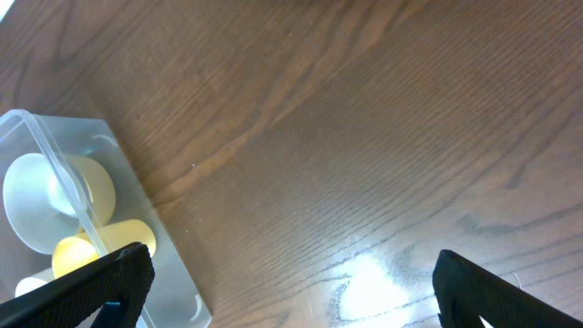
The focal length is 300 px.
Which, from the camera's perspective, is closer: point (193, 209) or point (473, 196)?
point (473, 196)

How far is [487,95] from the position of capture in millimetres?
258

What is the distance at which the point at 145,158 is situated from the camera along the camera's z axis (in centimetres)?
36.7

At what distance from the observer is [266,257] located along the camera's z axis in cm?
34.2

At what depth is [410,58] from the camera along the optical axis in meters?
0.270

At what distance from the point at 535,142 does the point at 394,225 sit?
0.461ft

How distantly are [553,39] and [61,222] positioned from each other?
0.539 metres

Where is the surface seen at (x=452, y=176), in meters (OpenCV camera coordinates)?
(0.153, 0.013, 0.275)

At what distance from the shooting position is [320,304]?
0.333 m

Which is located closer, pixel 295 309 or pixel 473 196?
pixel 473 196

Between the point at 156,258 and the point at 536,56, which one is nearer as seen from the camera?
the point at 536,56

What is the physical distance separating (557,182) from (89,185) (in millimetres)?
459

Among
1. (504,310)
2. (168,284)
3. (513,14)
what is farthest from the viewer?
(168,284)

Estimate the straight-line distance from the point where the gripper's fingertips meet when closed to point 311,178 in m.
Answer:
0.220

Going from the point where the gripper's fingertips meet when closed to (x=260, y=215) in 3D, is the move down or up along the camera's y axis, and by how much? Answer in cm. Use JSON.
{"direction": "down", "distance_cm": 2.5}

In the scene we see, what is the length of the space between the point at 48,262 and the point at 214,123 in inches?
14.25

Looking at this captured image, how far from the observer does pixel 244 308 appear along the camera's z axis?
0.362 m

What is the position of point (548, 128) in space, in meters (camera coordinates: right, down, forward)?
(0.221, -0.030, 0.249)

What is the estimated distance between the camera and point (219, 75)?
323mm

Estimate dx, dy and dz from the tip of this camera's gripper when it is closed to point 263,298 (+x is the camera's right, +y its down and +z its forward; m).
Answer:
(-0.030, 0.127, 0.257)

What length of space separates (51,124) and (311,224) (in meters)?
0.291

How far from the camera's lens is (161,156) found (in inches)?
14.15

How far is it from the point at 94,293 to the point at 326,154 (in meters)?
0.251

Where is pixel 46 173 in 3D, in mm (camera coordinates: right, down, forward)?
(-278, 12, 335)

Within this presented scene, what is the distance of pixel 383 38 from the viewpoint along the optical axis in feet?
0.896

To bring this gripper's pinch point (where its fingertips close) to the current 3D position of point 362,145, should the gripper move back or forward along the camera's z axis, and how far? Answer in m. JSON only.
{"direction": "forward", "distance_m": 0.198}

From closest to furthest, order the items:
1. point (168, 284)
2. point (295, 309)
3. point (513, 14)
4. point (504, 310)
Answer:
point (504, 310), point (513, 14), point (295, 309), point (168, 284)
